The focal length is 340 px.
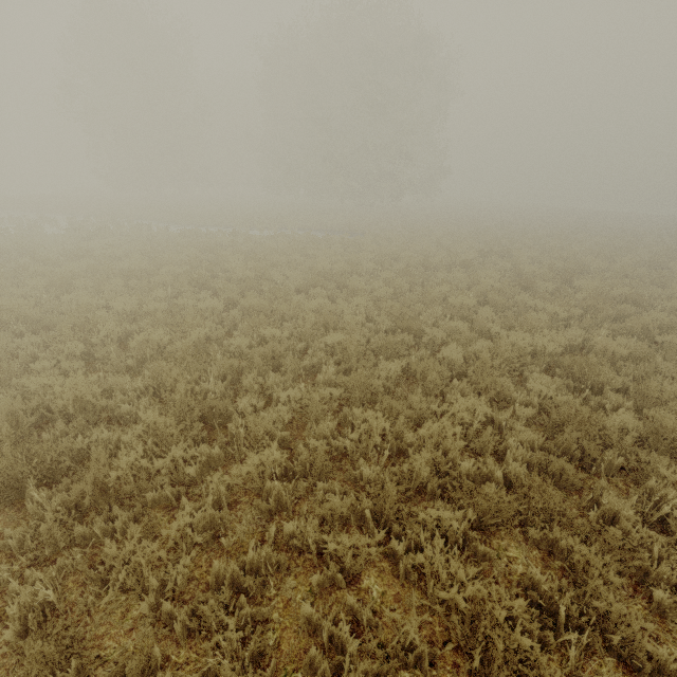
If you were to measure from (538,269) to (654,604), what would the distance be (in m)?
12.7

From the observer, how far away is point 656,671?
2.62m

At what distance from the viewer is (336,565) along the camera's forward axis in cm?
312

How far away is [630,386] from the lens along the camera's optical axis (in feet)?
18.2

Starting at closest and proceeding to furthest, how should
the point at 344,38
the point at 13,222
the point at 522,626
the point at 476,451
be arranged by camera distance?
1. the point at 522,626
2. the point at 476,451
3. the point at 13,222
4. the point at 344,38

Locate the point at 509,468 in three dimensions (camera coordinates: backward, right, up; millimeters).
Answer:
(-4113, 2076, -1575)

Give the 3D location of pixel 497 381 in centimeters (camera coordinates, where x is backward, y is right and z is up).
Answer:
(-577, 271, -73)

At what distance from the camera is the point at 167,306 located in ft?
28.9

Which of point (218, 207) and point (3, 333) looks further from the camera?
point (218, 207)

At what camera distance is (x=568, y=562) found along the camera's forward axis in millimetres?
3334

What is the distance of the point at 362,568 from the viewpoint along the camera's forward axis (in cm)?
326

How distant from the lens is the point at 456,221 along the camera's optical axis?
1150 inches

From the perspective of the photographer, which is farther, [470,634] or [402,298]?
[402,298]

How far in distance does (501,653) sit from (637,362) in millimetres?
7006

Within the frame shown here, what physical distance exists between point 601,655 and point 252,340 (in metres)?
6.36

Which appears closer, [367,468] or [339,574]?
[339,574]

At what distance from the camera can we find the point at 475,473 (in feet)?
13.8

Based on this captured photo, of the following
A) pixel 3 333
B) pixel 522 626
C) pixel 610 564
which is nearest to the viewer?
pixel 522 626

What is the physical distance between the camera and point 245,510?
12.1 feet

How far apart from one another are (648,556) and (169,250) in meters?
16.9

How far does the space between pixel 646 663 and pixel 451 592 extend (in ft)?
5.12
